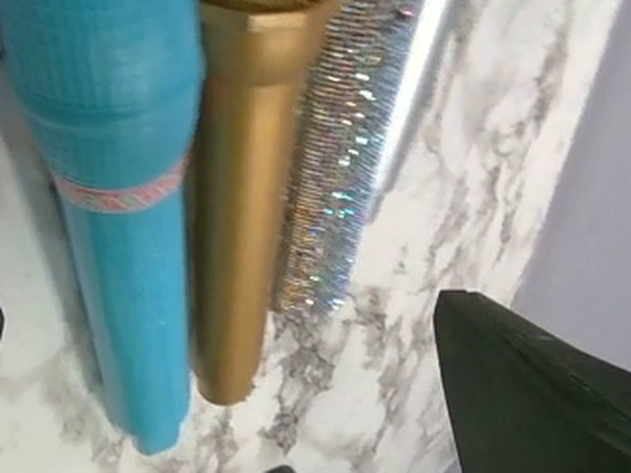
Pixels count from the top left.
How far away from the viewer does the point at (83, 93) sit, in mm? 154
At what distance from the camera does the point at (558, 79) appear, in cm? 50.6
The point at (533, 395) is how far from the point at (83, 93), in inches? 4.2
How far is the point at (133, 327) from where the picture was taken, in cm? 23.1
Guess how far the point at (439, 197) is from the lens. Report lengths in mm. 459
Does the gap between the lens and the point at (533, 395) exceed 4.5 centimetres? Yes
